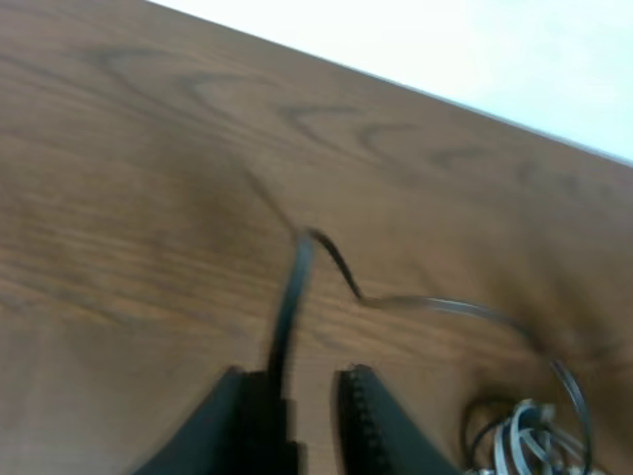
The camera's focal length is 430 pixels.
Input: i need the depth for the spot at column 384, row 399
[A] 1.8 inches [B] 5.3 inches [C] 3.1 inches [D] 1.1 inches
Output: C
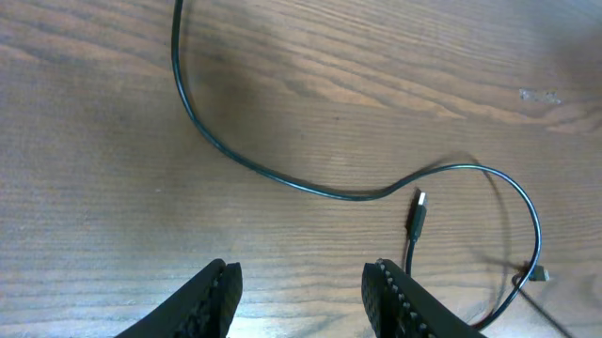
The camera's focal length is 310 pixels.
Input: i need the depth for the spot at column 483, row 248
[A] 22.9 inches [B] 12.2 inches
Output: B
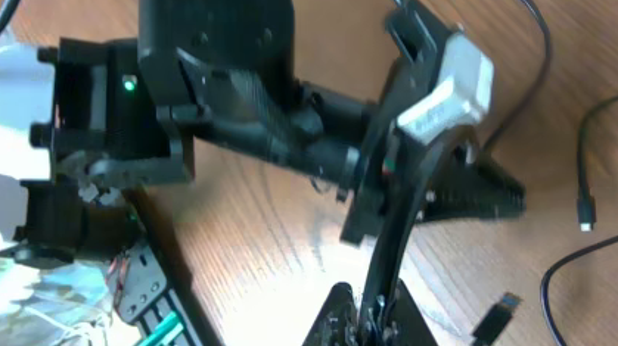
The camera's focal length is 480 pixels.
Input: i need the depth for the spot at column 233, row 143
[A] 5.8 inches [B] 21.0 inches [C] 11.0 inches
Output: C
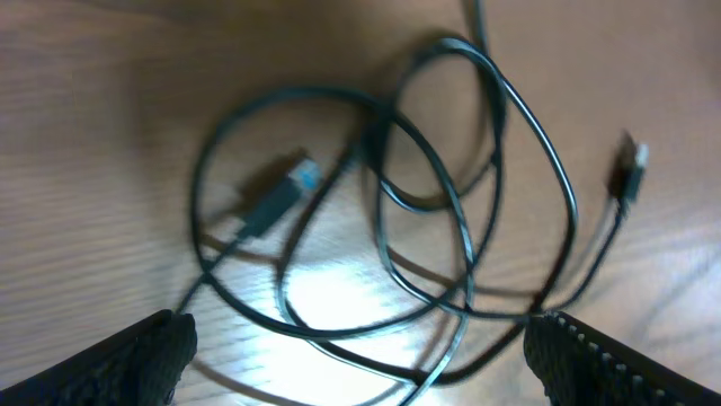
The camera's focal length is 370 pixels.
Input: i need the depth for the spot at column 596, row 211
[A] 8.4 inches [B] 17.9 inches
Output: A
